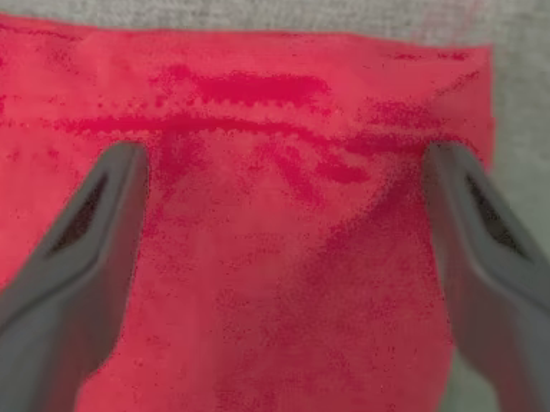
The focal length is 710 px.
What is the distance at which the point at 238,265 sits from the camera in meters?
0.12

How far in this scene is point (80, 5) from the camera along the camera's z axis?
0.14 metres

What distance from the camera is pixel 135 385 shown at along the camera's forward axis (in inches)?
4.85

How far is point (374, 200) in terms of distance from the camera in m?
0.12

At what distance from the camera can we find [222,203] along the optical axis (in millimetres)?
125

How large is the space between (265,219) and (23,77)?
0.06 meters

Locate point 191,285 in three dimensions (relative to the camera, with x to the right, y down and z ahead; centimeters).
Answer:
(-1.5, 1.3, 12.4)

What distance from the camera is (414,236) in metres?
0.12

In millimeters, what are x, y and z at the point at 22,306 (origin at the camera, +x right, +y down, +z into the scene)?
(-28, 11, 80)

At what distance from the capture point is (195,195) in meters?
0.13

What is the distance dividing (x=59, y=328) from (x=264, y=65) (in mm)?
61

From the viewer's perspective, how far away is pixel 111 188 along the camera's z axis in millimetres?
99

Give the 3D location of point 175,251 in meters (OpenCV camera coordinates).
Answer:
(-0.018, 0.008, 0.125)

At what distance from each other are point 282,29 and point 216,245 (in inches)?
1.62

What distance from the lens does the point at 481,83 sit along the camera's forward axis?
119 mm

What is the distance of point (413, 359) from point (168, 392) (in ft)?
0.14

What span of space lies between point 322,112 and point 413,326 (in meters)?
0.04
